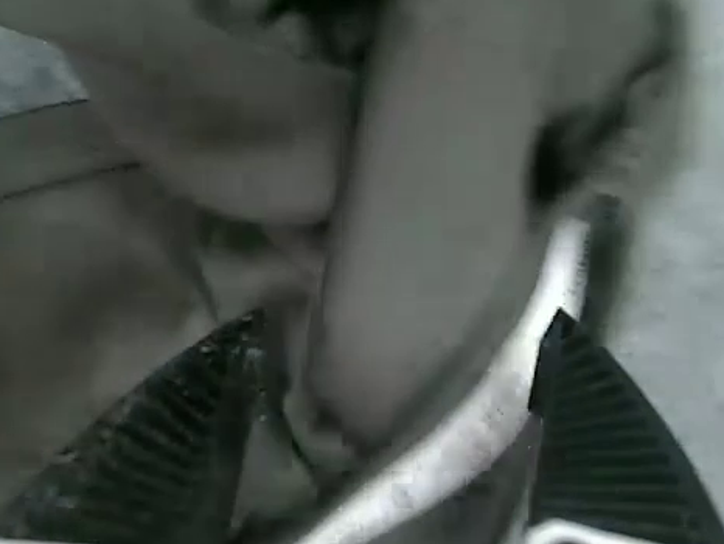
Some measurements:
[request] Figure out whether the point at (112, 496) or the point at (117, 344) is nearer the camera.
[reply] The point at (112, 496).
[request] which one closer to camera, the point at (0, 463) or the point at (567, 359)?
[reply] The point at (567, 359).
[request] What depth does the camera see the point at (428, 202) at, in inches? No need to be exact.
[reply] 5 inches.
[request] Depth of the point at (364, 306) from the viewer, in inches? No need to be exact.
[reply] 5 inches.
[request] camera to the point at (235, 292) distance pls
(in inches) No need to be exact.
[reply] 7 inches.
